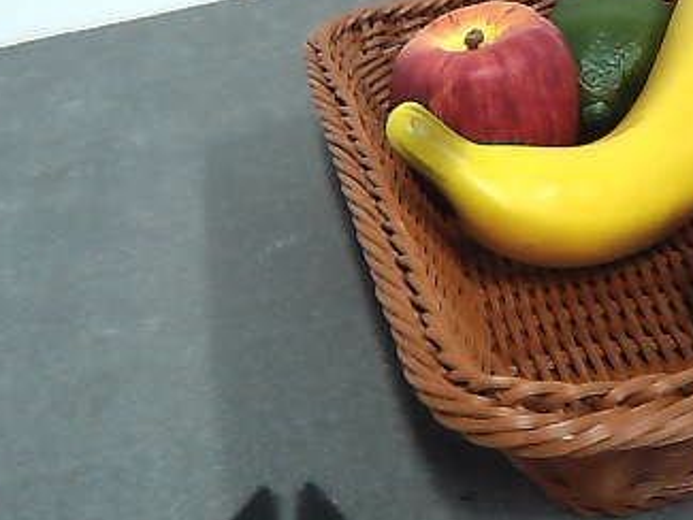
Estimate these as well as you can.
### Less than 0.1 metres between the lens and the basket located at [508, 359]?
no

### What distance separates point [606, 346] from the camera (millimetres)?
306 millimetres

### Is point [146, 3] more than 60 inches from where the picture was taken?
no

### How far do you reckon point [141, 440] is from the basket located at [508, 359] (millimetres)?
122 millimetres

